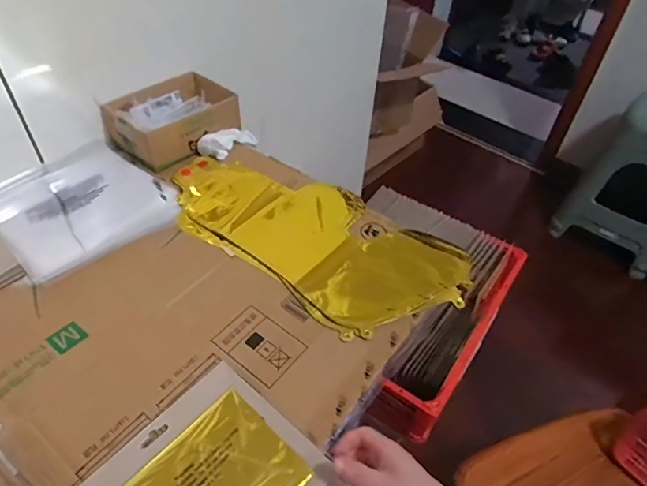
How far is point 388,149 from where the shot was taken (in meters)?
2.113

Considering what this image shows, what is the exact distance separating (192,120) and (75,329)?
375 millimetres

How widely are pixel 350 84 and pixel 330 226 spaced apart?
815 millimetres

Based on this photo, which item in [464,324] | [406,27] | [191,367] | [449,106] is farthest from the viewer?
[449,106]

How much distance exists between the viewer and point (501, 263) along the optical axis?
100.8 cm

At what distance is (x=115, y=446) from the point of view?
0.435 meters

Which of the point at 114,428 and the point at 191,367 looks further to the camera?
the point at 191,367

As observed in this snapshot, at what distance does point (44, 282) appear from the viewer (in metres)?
0.557

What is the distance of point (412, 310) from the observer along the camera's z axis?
0.570 m

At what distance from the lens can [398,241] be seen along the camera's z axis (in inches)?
25.00

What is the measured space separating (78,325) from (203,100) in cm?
45.7

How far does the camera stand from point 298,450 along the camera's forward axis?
445mm

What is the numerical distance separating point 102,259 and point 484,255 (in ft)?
2.499

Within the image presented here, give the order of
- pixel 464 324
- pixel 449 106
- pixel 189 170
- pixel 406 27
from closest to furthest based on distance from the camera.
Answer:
pixel 189 170 < pixel 464 324 < pixel 406 27 < pixel 449 106

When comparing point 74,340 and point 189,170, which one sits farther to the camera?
point 189,170

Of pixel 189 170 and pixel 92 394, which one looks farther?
pixel 189 170

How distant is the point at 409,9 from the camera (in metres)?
1.474

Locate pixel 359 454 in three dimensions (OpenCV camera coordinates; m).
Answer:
(0.035, 0.205, 0.449)

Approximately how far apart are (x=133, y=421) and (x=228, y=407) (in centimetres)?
9.2

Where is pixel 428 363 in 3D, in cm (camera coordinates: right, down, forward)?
(18.0, 20.7, 79.6)

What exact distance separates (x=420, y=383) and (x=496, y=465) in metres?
0.233

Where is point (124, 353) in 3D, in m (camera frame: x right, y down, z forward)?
(-0.220, 0.122, 0.509)

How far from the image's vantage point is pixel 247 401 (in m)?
0.469
